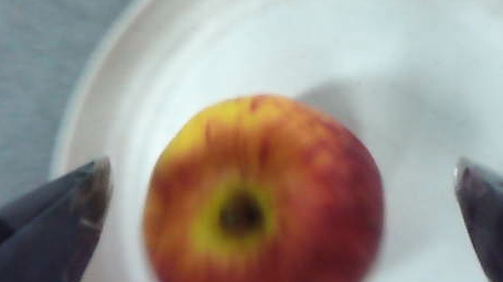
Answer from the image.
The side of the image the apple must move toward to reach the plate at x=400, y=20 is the right.
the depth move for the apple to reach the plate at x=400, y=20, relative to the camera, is farther
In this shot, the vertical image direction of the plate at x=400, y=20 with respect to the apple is up.
